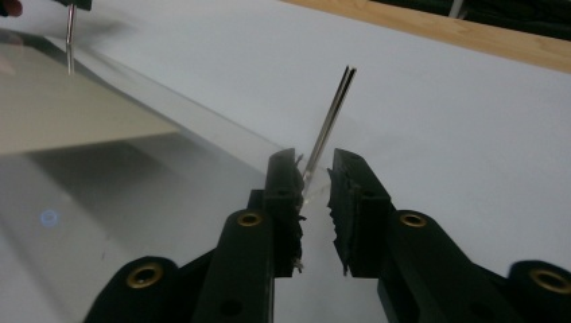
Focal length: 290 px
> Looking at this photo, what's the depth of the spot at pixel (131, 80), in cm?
27.3 cm
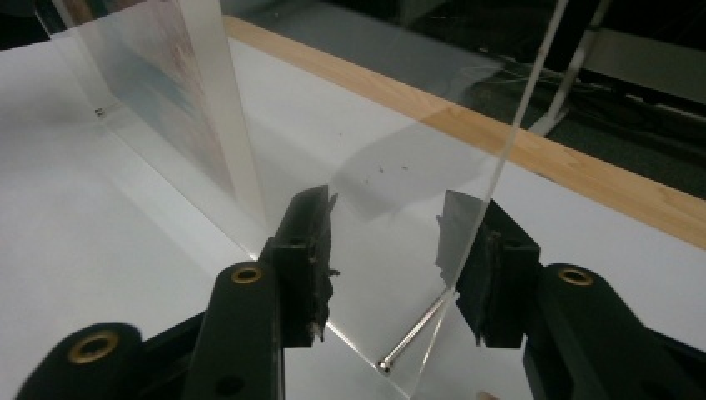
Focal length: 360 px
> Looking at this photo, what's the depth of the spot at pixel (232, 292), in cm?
6.4 cm
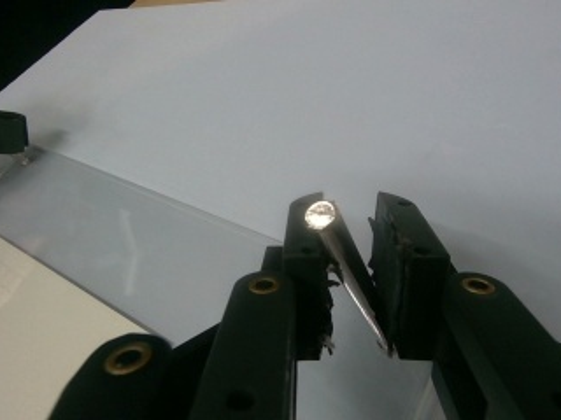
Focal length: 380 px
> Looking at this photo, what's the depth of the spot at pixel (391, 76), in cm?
18.5 cm
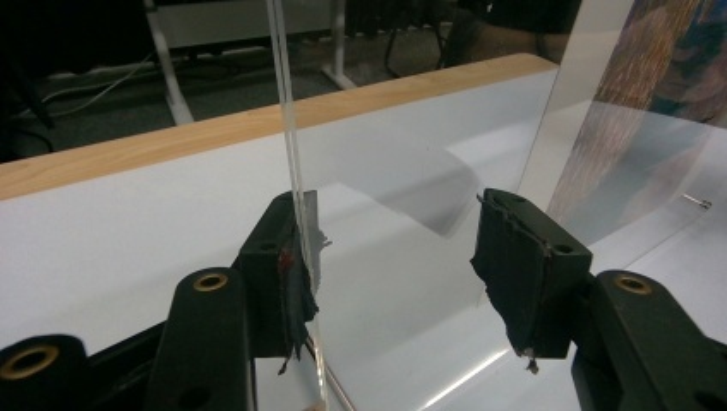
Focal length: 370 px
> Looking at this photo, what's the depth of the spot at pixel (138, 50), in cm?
172.5 cm
